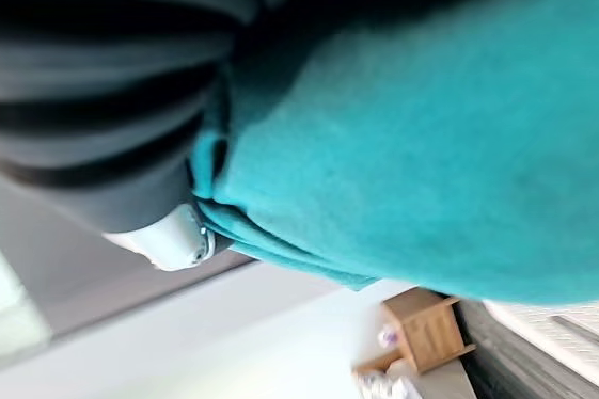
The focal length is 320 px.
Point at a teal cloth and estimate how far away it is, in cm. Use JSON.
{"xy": [457, 147], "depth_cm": 5.3}
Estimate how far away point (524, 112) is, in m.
0.046
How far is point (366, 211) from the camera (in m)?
0.068
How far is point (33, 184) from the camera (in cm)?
6.7
